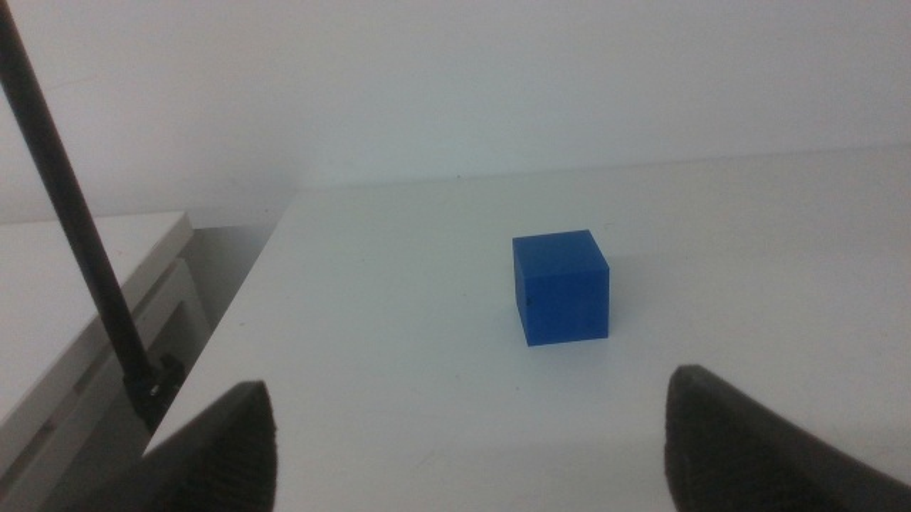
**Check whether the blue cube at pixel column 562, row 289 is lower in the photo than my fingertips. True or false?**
False

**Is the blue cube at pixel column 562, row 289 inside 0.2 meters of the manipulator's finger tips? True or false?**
False

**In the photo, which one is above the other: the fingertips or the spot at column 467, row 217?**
The spot at column 467, row 217

